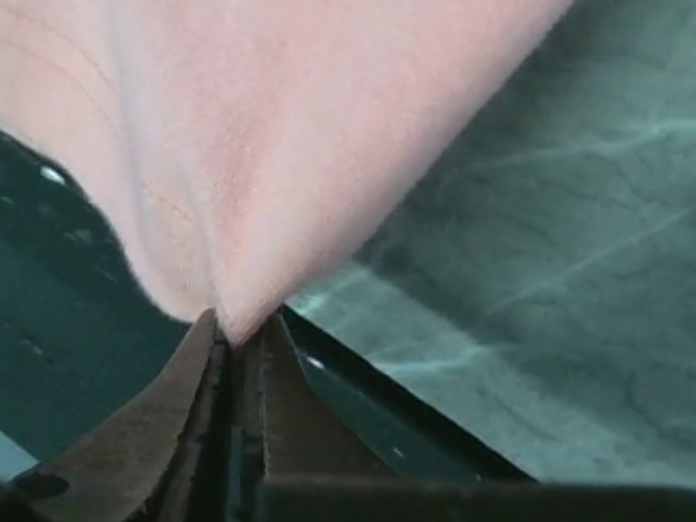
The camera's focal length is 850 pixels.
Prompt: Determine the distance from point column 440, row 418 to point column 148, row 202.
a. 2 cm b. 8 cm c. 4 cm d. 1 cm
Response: b.

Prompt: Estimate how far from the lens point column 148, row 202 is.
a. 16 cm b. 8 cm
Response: a.

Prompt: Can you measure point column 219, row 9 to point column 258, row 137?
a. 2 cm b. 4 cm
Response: a.

